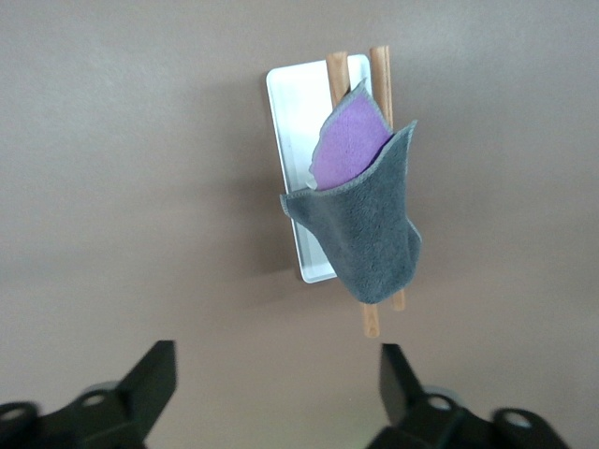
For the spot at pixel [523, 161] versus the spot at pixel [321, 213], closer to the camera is the spot at pixel [321, 213].
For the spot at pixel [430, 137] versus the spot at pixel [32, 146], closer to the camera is the spot at pixel [32, 146].
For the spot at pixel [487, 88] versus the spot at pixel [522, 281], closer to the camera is the spot at pixel [487, 88].
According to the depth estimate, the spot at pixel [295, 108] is 14 inches from the camera.
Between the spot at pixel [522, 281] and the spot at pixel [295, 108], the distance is 16 inches.
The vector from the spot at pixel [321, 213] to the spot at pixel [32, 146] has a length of 11 inches.
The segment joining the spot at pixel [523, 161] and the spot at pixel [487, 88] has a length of 4 inches.
